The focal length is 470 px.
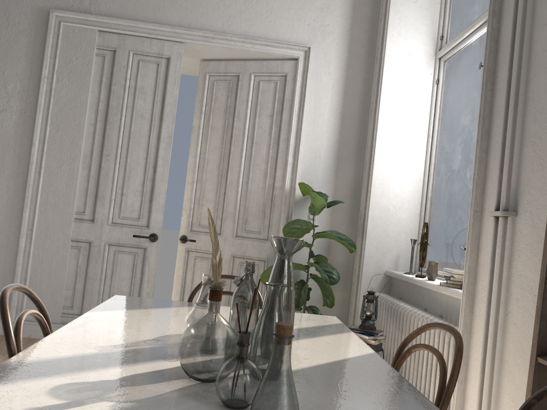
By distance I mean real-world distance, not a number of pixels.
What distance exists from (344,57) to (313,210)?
1566mm

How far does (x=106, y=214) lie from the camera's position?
430 cm

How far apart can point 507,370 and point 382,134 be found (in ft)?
8.52

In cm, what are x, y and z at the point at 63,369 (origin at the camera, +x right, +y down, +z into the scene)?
(-52, 40, 118)

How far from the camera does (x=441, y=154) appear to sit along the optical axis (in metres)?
3.97

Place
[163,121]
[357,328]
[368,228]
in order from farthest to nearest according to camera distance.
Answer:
1. [163,121]
2. [368,228]
3. [357,328]

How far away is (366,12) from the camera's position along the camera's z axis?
14.9 ft

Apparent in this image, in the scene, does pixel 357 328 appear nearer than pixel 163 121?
Yes

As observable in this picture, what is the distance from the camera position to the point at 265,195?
177 inches

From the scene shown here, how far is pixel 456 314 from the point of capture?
2.91m

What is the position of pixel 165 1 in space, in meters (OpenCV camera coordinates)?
(-1.00, -1.92, 4.39)

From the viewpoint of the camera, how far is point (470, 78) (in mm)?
3603

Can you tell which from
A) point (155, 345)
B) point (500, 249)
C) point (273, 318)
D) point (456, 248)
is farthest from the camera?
point (456, 248)

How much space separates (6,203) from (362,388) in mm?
3949

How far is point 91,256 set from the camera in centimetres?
426

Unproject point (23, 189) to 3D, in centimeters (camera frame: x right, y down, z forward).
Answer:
(-222, -18, 422)

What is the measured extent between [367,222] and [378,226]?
0.33 feet

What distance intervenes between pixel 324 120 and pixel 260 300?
2.49m

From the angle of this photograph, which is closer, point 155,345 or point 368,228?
point 155,345

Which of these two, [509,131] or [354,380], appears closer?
[354,380]

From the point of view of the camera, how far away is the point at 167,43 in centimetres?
439

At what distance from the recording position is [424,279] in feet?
11.3

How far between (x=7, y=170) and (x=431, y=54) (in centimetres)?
391
